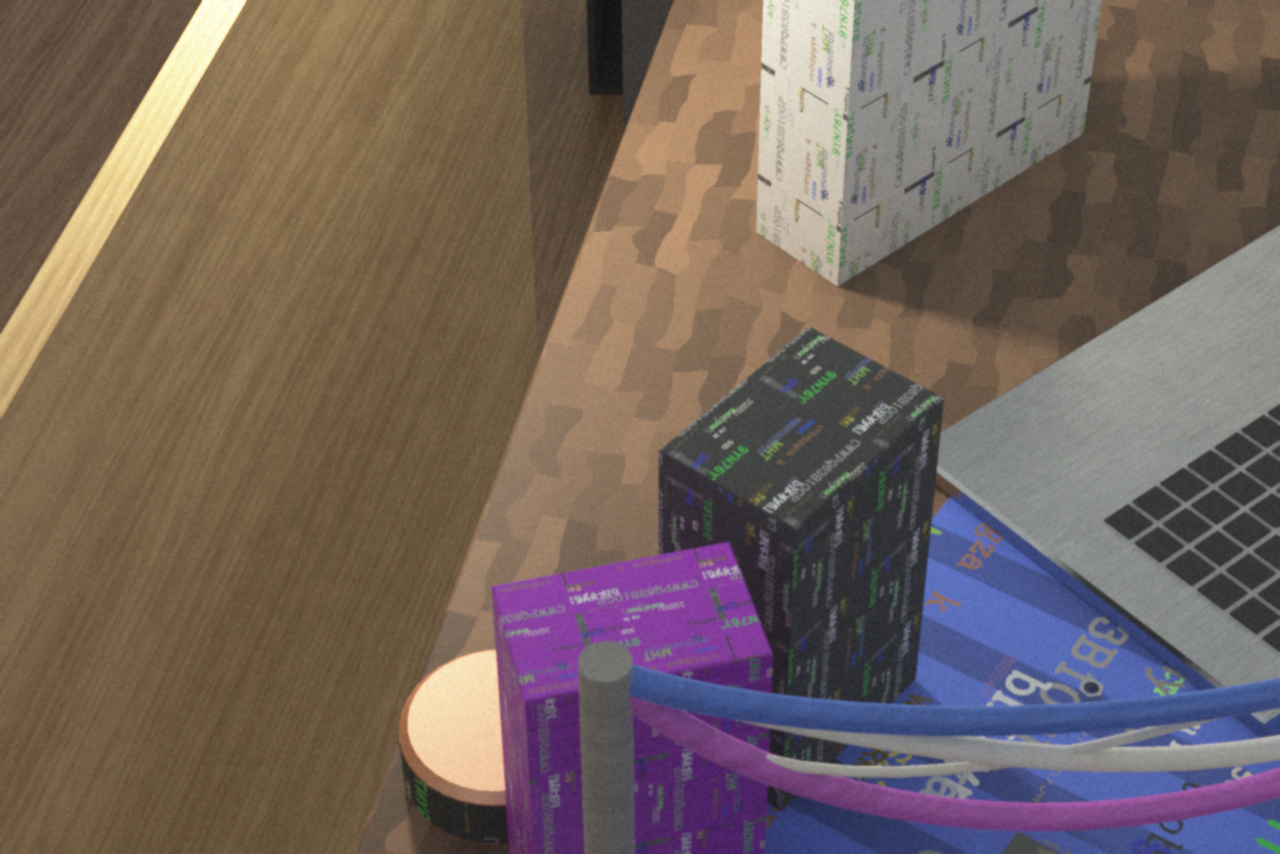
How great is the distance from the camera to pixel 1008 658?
3.787 feet

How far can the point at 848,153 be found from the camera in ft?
4.218

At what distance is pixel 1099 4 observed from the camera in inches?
54.18

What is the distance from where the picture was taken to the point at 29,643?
1.097 metres

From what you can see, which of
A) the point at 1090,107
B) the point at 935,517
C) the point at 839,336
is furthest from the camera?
the point at 1090,107

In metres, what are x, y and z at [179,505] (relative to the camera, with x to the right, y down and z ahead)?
(-0.223, 0.038, 1.258)

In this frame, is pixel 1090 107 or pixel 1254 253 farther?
pixel 1090 107

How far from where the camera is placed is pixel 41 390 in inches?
42.11

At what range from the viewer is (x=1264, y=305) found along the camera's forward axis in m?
1.309

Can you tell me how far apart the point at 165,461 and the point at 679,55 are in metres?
0.430

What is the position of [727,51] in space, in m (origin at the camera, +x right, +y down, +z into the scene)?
(0.051, -0.217, 1.497)

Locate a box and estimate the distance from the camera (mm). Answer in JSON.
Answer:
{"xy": [816, 519], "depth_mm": 986}

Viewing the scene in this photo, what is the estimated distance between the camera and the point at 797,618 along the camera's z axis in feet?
3.326

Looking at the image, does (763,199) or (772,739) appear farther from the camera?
(763,199)

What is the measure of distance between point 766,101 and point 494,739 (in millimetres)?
396

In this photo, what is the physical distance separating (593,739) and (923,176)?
58.2cm

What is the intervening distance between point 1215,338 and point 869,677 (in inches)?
12.11

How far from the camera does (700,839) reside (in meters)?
1.002
